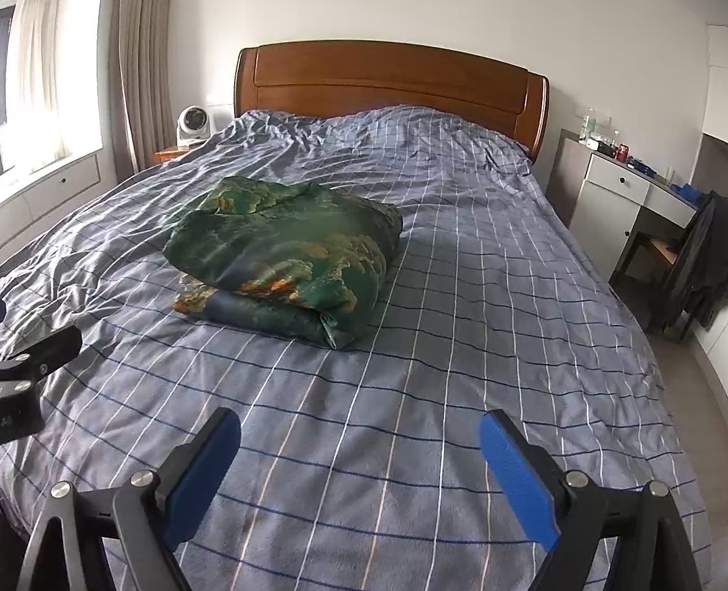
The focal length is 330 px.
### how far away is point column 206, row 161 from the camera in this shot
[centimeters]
108.8 cm

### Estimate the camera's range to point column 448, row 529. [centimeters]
19.4 cm

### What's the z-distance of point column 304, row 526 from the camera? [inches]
7.5 in

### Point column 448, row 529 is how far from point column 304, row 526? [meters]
0.108 m

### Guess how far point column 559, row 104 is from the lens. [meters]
1.432 m

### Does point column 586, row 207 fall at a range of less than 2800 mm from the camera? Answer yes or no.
Yes

